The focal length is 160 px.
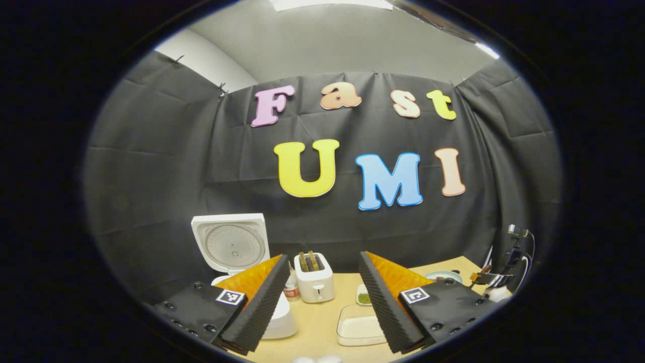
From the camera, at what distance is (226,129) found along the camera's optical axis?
92.3cm

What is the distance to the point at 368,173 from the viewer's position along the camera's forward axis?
2.625ft

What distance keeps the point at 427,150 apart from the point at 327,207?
2.221 feet

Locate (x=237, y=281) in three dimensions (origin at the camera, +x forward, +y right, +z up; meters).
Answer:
(0.085, -0.063, -0.082)

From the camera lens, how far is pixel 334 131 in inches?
33.44

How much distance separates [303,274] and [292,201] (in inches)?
17.72

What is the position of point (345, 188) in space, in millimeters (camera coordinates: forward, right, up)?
(818, 120, -33)

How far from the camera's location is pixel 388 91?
80.2 cm

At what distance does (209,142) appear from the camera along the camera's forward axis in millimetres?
913

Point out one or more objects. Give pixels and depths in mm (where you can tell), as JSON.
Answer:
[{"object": "toaster", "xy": [315, 278], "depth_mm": 474}, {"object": "rice cooker", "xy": [237, 252], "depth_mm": 477}, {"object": "shallow clear box", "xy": [358, 325]}]

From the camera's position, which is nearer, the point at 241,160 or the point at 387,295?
the point at 387,295

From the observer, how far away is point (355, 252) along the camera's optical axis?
79.8 cm

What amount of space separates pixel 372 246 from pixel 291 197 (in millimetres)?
542

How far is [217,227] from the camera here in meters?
0.419

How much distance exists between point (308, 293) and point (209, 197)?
34.95 inches

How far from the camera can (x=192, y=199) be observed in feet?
2.472

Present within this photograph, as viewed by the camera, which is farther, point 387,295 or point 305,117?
point 305,117

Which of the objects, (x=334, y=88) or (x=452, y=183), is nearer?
(x=452, y=183)
